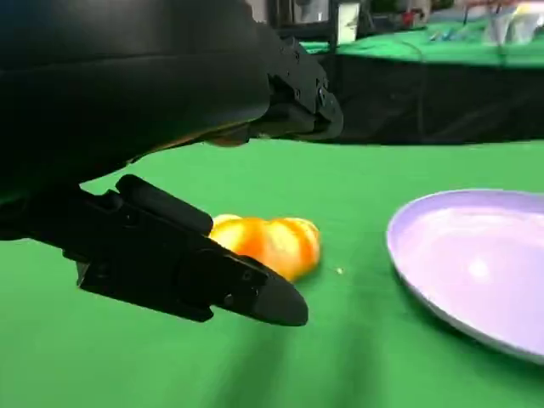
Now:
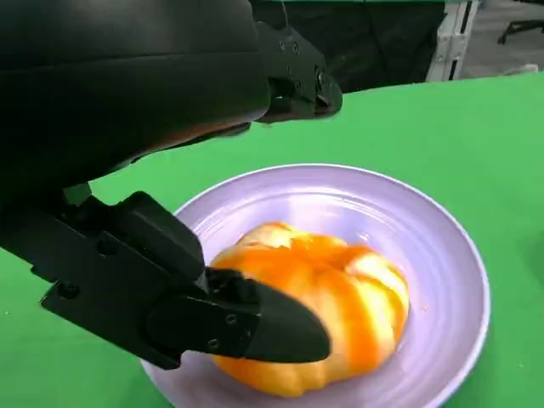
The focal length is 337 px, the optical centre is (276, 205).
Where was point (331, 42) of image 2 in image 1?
[462, 97]
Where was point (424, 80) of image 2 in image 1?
out of view
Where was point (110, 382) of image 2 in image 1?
[374, 320]
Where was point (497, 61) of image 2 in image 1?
out of view
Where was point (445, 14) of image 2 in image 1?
out of view
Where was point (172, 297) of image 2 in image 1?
on the gripper
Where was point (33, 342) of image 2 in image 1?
[300, 287]
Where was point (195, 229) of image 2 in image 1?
[409, 227]
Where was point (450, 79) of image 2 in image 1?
out of view
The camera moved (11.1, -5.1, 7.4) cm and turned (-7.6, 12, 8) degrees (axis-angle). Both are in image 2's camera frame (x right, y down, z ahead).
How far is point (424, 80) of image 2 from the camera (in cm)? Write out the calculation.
Same point in image 1: out of view, so can't triangulate
Depth by eye ≈ 87.1 cm
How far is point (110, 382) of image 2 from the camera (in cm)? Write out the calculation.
Same point in image 1: (374, 320)
Lens distortion: small
With the camera's turn undone = (374, 320) rotated by (7.6, -12, -8) degrees = (310, 260)
Parallax in x = 310 - 110 = 200 px
Pixels from centre = 310 - 276 = 34 px
Depth = (focal length * move right - pixels from centre * move ahead) / parallax = (337 * 11.1 - 34 * 7.4) / 200 = (3740.7 - 251.6) / 200 = 3489.1 / 200 = 17.4 cm
